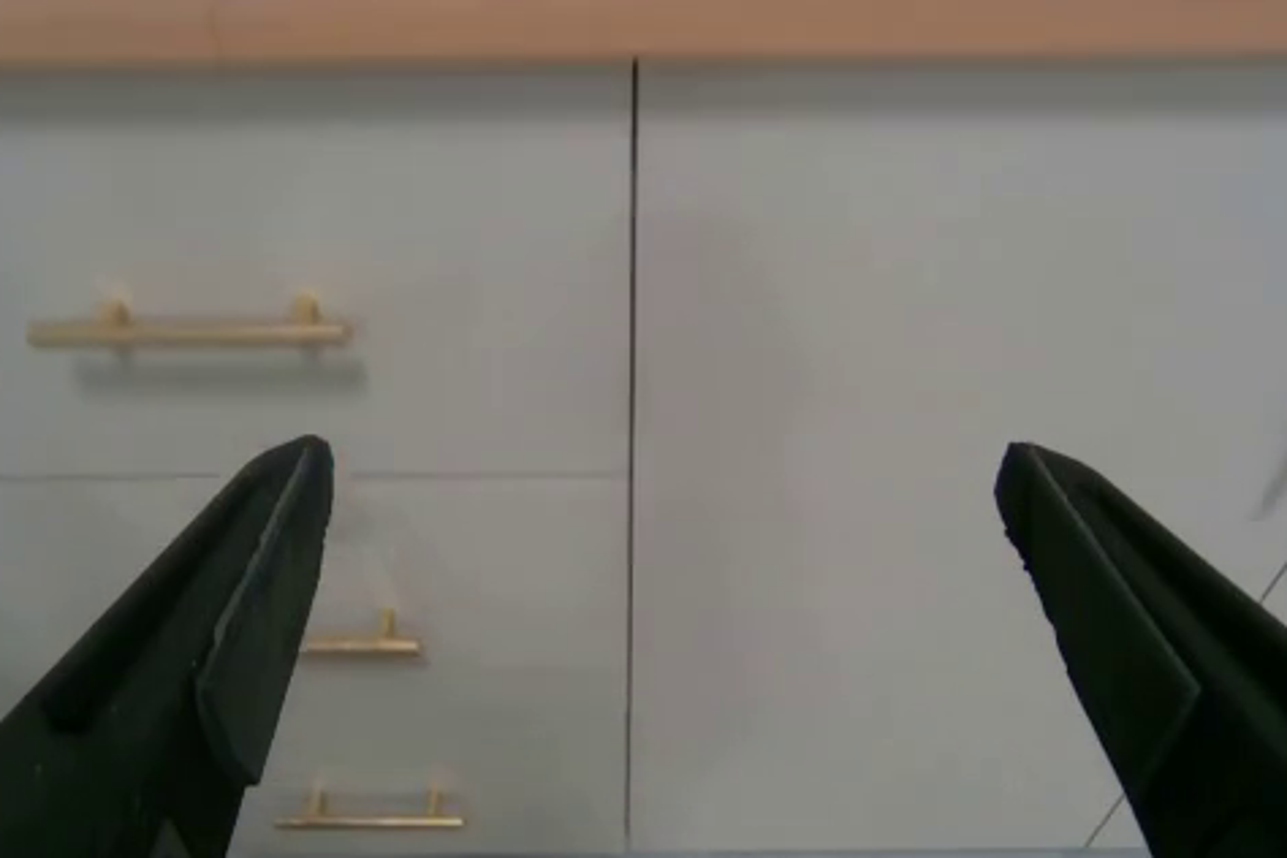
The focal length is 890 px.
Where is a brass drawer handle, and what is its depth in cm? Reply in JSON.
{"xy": [112, 329], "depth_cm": 38.8}
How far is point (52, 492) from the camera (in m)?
0.47
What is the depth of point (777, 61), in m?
0.31
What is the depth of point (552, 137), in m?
0.34
